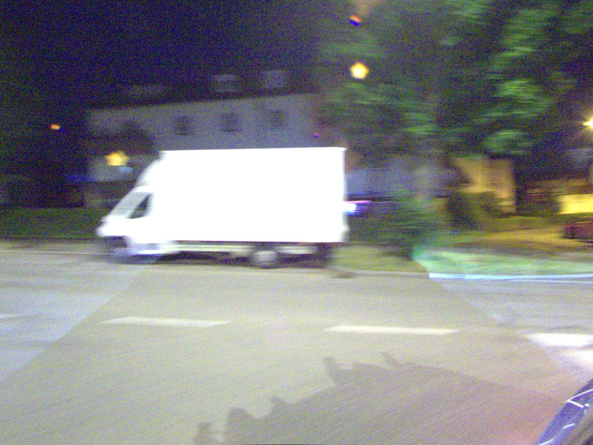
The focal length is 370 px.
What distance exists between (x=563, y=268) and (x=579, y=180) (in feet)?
238

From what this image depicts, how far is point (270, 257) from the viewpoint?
9.63m

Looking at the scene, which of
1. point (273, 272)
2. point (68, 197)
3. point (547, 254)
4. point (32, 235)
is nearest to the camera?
point (273, 272)

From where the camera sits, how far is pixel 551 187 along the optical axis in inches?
2672

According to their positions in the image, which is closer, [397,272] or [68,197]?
[397,272]

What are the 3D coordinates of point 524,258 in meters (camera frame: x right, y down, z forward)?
(6.33, 0.95, 10.48)

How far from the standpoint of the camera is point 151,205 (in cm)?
999

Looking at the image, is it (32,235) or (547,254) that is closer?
(547,254)

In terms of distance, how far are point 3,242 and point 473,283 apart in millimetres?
15310

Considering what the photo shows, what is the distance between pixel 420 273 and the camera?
29.2ft

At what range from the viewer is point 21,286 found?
22.2 feet

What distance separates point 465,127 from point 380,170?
12110 mm

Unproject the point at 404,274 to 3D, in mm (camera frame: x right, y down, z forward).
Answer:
(2567, 1203, 8916)

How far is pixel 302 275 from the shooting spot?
8.41 meters

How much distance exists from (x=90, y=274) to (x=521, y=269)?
10025mm

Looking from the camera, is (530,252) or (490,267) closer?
(490,267)

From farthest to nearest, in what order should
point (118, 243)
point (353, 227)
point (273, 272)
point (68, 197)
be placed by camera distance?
point (68, 197) > point (353, 227) > point (118, 243) > point (273, 272)

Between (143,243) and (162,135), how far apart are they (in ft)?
52.1

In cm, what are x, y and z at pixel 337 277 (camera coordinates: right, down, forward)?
(91, 119, 835)

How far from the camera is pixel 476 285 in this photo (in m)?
7.86

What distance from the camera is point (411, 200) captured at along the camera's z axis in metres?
9.82

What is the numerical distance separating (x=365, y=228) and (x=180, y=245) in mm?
7393

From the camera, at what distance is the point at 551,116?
10650 mm
